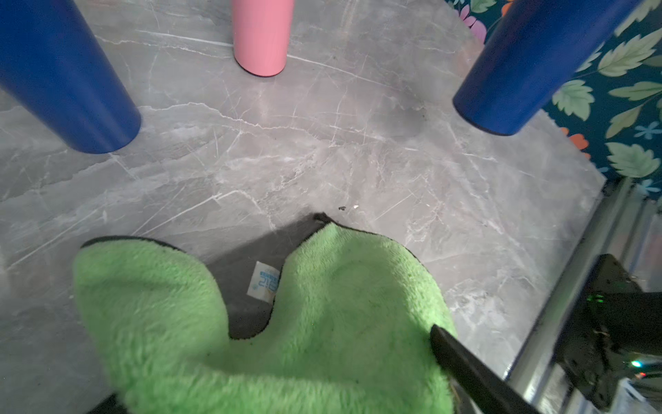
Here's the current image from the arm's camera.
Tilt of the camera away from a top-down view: 28°
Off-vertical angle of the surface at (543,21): 2°
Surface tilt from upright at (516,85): 7°
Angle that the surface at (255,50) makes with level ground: 88°
